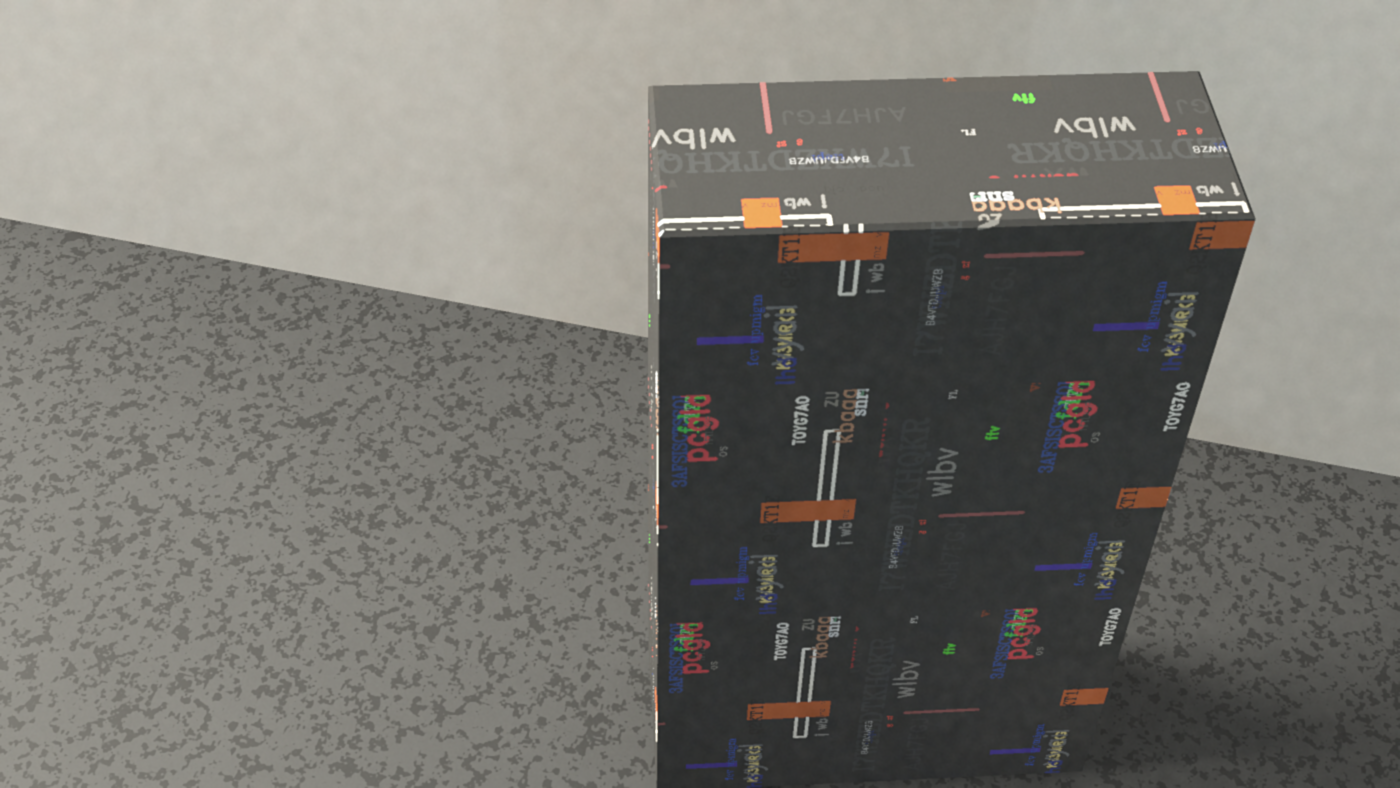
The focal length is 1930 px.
- the box near [917, 410] ↔ the point at [308, 537] distance: 19.1cm
- farther target (the box near [917, 410], the point at [9, 238]): the point at [9, 238]
- estimated depth of the point at [710, 645]: 38.0cm
- estimated depth of the point at [308, 537]: 46.6cm
- the point at [9, 238] distance from the point at [710, 645]: 26.3cm
- closer: the point at [843, 287] or the point at [346, 497]: the point at [843, 287]
- the point at [837, 693]–the point at [843, 287] distance: 11.7cm
- farther one between the point at [837, 693] and the point at [1048, 455]: the point at [837, 693]
